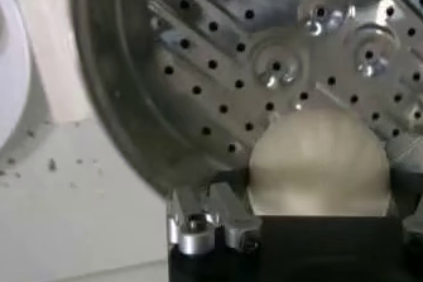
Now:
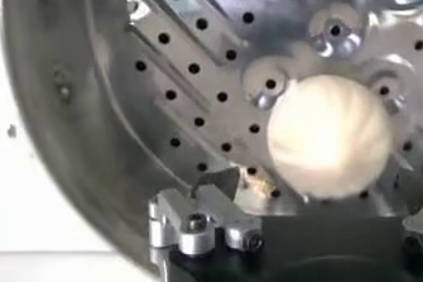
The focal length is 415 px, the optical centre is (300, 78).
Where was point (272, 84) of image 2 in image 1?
[277, 66]
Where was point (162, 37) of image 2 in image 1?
[183, 43]
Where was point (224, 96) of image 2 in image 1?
[240, 83]
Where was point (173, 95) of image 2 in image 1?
[199, 90]
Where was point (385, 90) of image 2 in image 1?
[370, 54]
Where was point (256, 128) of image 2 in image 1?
[271, 105]
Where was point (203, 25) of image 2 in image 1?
[215, 27]
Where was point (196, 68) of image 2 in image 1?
[214, 64]
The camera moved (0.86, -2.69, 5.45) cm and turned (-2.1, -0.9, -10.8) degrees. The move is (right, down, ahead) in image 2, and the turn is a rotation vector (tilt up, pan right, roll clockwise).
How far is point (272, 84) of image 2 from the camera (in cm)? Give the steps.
Match in image 1: (277, 66)
Lens distortion: small
Without the rotation = (277, 66) rotated by (2.1, 0.9, 10.8) degrees = (288, 47)
Parallax in y = 47 − 84 = -37 px
Pixels from centre = 47 − 78 = -31 px
Depth = (focal length × move down − pixels from centre × move ahead) ÷ parallax = (415 × (-2.69) − (-31) × 5.45) ÷ (-37) = (-1116.35 − (-168.95)) ÷ (-37) = -947.4 ÷ (-37) = 25.6 cm
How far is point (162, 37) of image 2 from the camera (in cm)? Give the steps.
Match in image 1: (183, 43)
Lens distortion: small
Without the rotation = (183, 43) rotated by (2.1, 0.9, 10.8) degrees = (199, 7)
Parallax in x = 199 − 162 = 37 px
Pixels from centre = 199 − 300 = -101 px
Depth = (focal length × move right − pixels from centre × move ahead) ÷ parallax = (415 × 0.86 − (-101) × 5.45) ÷ 37 = (356.9 − (-550.45)) ÷ 37 = 907.35 ÷ 37 = 24.5 cm
